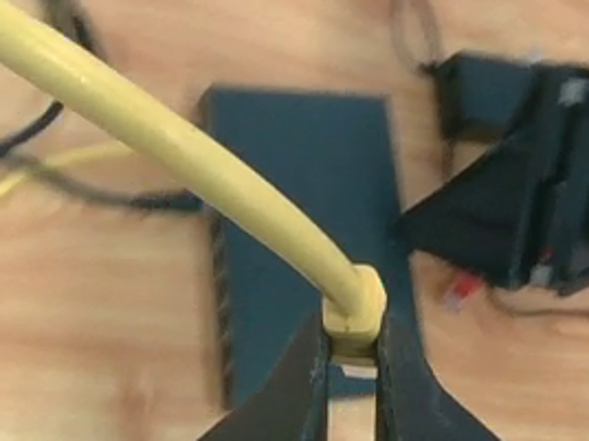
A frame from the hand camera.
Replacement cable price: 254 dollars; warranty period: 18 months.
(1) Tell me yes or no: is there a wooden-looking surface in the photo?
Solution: Yes, there is
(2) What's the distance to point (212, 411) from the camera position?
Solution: 15.9 inches
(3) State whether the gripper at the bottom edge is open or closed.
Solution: Closed on an object
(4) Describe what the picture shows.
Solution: A dark gripper holds the end of a thick yellow cable above a dark rectangular box on a wooden surface, with other cables and black objects around it.
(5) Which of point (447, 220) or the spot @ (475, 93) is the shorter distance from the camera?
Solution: point (447, 220)
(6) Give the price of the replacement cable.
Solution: The replacement cable costs 254 dollars.
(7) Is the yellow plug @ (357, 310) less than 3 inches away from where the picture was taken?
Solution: no
